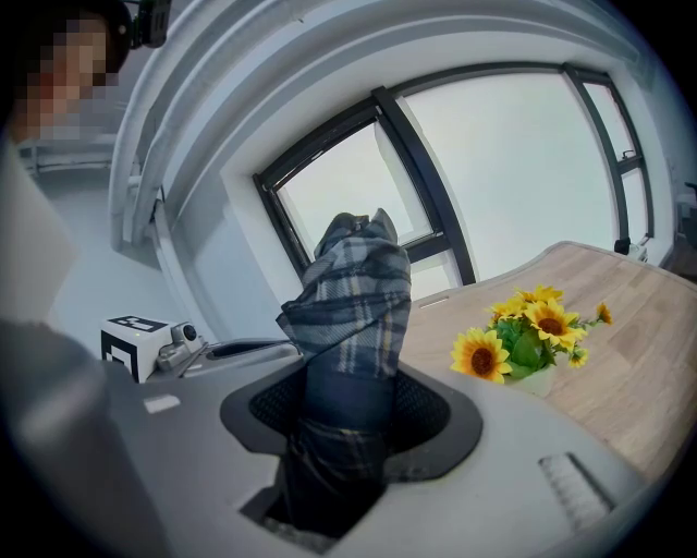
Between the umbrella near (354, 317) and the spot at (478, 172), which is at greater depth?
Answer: The spot at (478, 172)
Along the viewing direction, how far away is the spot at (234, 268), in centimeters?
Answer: 83.6cm
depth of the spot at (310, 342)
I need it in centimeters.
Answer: 8.6cm
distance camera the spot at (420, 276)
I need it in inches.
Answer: 35.4in
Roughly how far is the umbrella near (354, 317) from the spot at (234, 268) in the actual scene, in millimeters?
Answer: 1012mm
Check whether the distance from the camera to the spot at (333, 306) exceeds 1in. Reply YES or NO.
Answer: YES
